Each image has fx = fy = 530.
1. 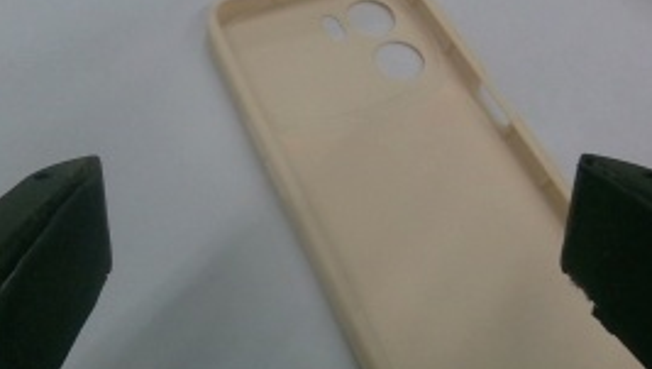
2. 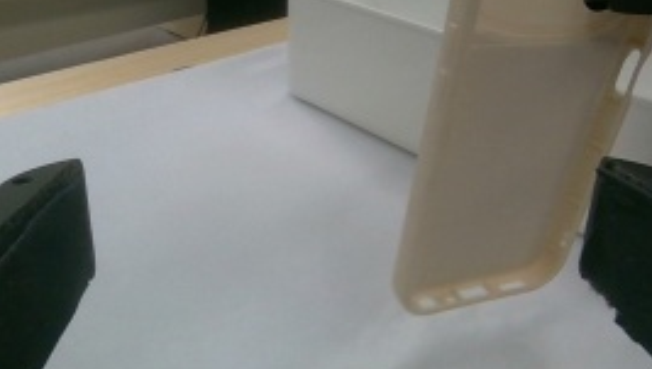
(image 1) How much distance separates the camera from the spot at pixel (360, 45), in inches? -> approximately 7.4 inches
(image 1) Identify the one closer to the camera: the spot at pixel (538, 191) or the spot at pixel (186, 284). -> the spot at pixel (186, 284)
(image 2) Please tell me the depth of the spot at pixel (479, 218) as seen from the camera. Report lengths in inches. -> approximately 8.4 inches
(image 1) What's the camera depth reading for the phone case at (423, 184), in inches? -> approximately 6.6 inches
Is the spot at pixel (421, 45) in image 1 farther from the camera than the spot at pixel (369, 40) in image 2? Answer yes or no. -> no
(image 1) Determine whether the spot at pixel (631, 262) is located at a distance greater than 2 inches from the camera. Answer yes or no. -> yes
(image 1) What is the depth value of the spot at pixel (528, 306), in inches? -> approximately 6.2 inches
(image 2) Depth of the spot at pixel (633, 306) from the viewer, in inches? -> approximately 3.4 inches
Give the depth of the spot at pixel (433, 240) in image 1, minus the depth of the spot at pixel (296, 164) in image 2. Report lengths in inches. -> -7.6 inches
